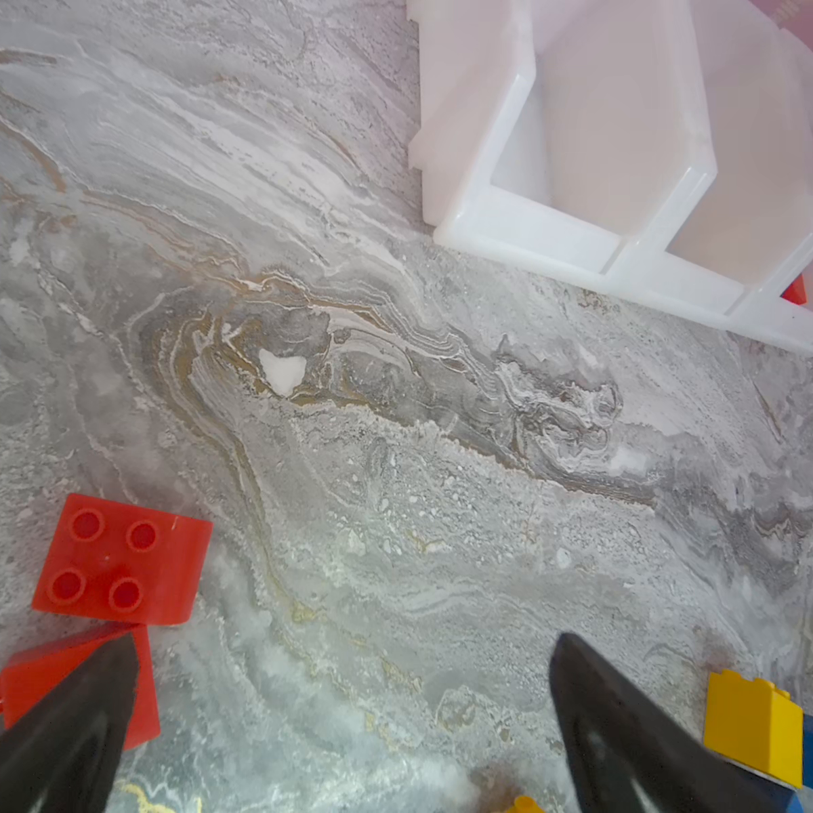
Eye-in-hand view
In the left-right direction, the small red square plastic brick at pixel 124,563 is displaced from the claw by 0.067 m left.
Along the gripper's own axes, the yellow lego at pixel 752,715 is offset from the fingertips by 0.233 m right, 0.178 m down and 0.091 m forward.
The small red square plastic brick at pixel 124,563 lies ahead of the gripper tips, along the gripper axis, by 0.046 m.
